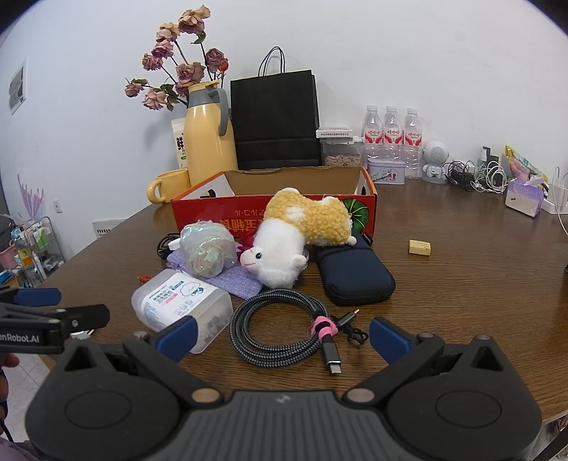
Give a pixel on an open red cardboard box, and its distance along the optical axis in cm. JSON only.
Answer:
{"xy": [249, 209], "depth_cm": 39.4}

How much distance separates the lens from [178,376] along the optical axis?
63 millimetres

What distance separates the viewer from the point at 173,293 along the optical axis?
23.0 centimetres

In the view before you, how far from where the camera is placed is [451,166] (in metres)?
0.678

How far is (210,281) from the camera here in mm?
305

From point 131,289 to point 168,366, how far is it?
0.999ft

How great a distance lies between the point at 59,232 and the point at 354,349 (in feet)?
6.510

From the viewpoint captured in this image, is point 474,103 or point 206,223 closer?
point 206,223

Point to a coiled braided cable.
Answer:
(284, 330)

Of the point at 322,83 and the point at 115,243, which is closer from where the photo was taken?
the point at 115,243

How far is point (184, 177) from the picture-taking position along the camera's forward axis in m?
0.671

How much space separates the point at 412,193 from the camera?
0.595 m

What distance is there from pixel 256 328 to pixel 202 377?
0.237ft

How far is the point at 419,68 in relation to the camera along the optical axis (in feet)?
1.932

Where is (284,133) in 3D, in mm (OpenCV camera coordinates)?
(-2, -348, 697)

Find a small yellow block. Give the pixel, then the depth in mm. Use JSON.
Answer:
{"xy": [419, 247], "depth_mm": 332}

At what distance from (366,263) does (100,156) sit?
1303 millimetres

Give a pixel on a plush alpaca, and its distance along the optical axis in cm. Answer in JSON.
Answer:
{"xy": [294, 234], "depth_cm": 28.1}

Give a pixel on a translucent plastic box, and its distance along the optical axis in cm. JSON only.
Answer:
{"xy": [181, 305], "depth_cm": 21.4}

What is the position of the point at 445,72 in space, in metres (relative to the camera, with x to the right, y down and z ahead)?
(0.511, -0.584, 0.567)

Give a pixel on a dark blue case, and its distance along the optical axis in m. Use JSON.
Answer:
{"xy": [355, 276], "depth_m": 0.263}

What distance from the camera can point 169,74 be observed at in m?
0.759

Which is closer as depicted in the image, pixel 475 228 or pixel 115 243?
pixel 475 228
